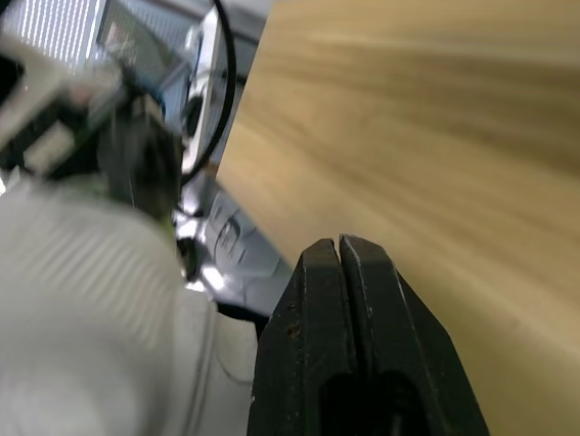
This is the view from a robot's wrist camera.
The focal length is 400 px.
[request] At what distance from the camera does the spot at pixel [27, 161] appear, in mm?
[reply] About 163mm from the camera.
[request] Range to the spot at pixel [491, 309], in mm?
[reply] Close to 220mm.
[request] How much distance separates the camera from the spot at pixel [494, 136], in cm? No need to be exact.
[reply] I'd estimate 24cm.
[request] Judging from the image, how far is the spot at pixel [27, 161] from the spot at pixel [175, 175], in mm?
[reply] My estimate is 58mm.
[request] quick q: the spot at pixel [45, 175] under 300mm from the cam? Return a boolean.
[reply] True
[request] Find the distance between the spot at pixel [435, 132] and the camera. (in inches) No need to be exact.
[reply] Depth: 11in.
